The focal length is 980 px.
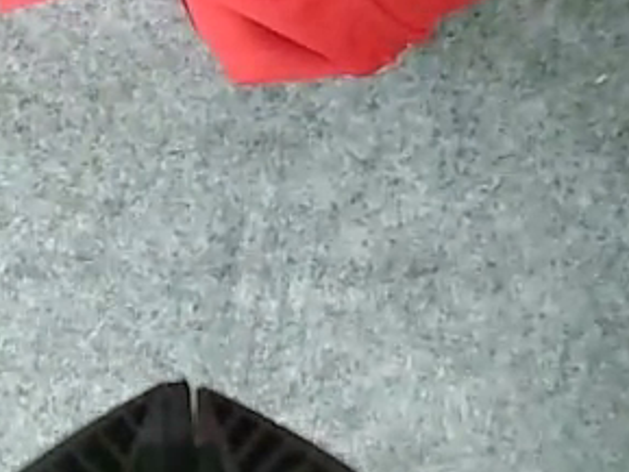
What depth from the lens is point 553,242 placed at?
223 millimetres

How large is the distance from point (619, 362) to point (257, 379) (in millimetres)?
83

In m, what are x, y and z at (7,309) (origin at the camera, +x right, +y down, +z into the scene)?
(-0.071, 0.017, 0.223)

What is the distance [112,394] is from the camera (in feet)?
0.75

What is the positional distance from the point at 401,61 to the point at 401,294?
5.2cm

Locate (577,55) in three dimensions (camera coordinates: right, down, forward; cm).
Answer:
(5.6, -3.8, 21.4)

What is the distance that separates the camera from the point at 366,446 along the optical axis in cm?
23.3

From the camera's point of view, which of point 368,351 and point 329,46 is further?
point 368,351

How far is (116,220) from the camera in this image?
0.718ft

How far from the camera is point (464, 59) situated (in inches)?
8.40

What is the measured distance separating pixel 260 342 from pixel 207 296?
1.6 centimetres

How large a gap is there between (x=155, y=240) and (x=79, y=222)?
0.69 inches

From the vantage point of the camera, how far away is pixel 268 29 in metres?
0.19

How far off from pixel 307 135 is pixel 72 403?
0.08 metres

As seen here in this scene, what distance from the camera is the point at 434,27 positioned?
21.2 centimetres

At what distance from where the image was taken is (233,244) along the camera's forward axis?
0.22 m

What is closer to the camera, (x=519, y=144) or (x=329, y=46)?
(x=329, y=46)

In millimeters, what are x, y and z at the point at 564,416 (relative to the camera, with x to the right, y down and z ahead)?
(58, 42, 233)

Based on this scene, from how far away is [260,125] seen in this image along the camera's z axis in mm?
215

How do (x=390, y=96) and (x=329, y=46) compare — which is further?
(x=390, y=96)

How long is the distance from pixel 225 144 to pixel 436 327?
64mm
